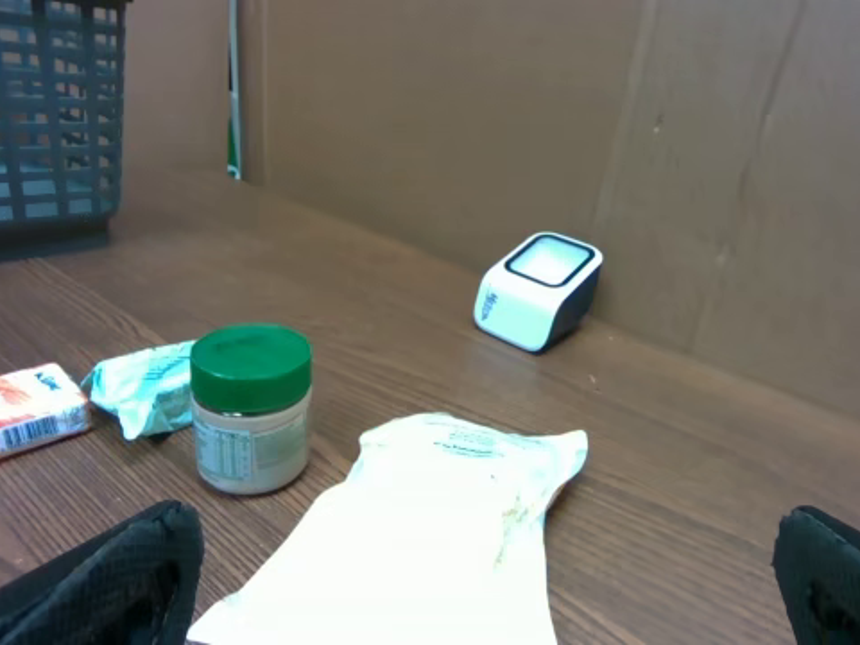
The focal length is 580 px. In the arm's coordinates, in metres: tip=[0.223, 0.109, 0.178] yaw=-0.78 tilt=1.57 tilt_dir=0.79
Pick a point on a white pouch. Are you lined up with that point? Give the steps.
White pouch: pixel (418, 538)
Going straight down, the gripper lands: below the image
Error right in the image ~ -0.017 m
Error up in the image ~ 0.155 m
Image right, in the arm's axes = (cos(yaw), sin(yaw)) = (cos(-0.78), sin(-0.78)) = (0.711, -0.703)
Image up, in the arm's axes = (-sin(yaw), cos(yaw)) = (0.703, 0.711)
Move = error right * image right + error up * image up = -0.017 * (0.711, -0.703) + 0.155 * (0.703, 0.711) = (0.097, 0.122) m
Target = tip + move = (0.223, 0.109) + (0.097, 0.122) = (0.320, 0.231) m
Length of the move = sqrt(0.097**2 + 0.122**2) = 0.156 m
Lined up (within 0.02 m)? 0.156 >= 0.02, so no
